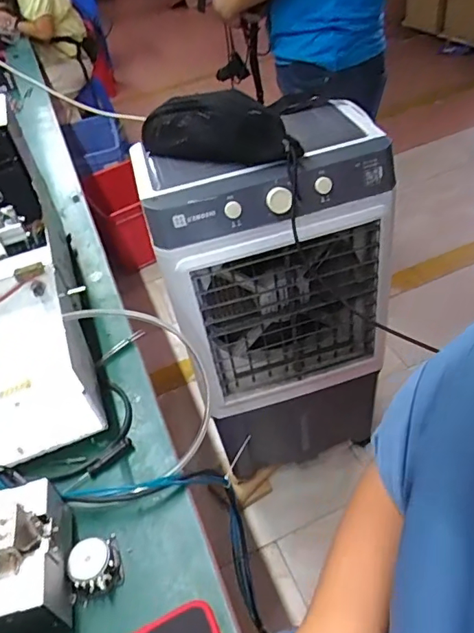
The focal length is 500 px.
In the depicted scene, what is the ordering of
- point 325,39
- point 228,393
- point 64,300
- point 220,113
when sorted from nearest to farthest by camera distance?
point 64,300, point 220,113, point 228,393, point 325,39

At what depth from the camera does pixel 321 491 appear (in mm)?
1259

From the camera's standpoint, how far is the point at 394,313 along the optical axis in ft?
5.133

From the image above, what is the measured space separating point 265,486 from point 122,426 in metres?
0.732

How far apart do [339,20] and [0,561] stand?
1224 mm

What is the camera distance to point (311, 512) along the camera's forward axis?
1.232 meters

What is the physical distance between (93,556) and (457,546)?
0.354 m

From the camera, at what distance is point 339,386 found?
3.614ft

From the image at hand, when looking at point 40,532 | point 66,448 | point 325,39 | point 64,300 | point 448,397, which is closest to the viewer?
point 448,397

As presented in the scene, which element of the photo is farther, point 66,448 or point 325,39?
point 325,39

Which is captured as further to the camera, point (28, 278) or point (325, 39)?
point (325, 39)

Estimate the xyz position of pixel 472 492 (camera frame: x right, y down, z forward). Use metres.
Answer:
(0.139, 0.104, 0.293)

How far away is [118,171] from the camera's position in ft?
6.896

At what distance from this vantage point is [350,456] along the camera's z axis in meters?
1.289

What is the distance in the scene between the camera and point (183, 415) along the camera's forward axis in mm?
1517

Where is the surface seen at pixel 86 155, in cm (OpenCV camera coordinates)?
(-64.9, -69.7, 215.3)

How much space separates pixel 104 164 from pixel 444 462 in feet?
6.841

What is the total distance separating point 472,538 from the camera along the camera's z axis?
11.51 inches

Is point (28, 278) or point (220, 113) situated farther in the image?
point (220, 113)

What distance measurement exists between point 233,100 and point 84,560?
25.91 inches

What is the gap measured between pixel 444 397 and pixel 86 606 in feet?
1.324

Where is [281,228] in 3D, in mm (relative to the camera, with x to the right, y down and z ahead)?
(71, -140, 797)

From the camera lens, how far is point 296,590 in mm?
1111
